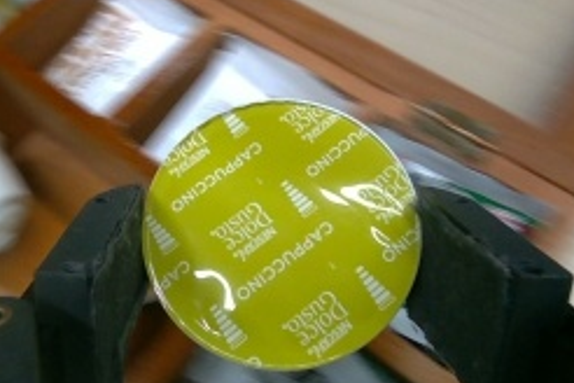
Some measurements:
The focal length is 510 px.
1. Give your best guess for how wide the lid at x=281, y=239 is. Give it in cm.
4 cm
2. Report the depth value at the lid at x=281, y=239. Give it in cm.
8 cm
